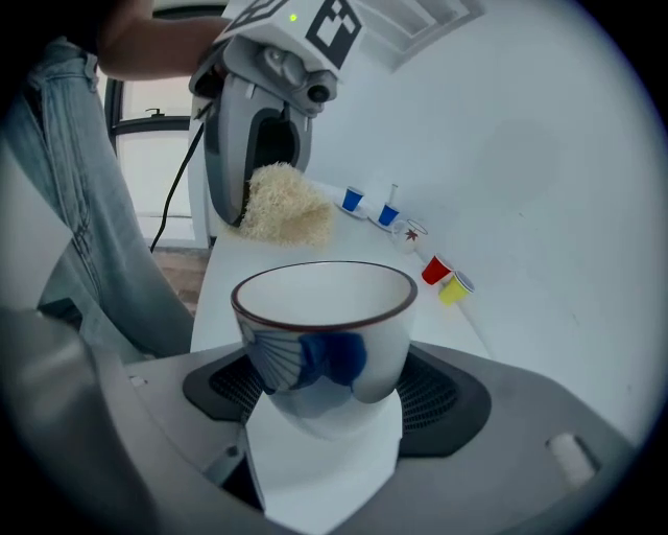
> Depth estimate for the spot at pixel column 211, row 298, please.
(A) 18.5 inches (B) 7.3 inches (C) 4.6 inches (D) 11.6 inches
B
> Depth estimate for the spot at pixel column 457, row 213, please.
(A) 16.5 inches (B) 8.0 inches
A
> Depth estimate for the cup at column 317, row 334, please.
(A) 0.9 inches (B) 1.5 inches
B
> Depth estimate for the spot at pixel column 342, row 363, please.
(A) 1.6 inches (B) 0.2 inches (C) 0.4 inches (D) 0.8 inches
A
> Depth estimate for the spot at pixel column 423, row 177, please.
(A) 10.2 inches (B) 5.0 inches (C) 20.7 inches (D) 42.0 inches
C
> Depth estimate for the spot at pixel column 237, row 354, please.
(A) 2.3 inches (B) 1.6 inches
A
